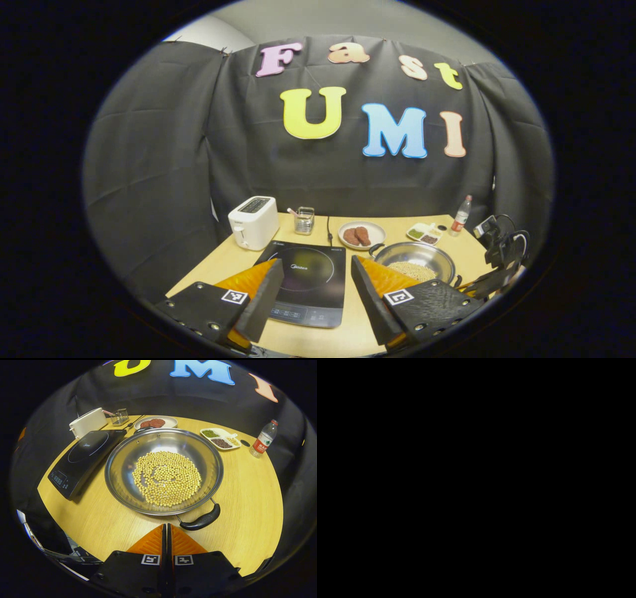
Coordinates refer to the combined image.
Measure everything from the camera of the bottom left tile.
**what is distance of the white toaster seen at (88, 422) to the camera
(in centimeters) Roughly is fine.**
~42 centimeters.

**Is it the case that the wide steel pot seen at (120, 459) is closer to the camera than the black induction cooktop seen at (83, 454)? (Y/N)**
Y.

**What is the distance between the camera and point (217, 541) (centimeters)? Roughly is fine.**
~17 centimeters.

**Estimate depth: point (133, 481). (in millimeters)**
~261 millimeters.

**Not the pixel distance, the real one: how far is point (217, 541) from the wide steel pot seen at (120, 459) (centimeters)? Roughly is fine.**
~33 centimeters.

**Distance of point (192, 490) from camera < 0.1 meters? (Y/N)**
N.

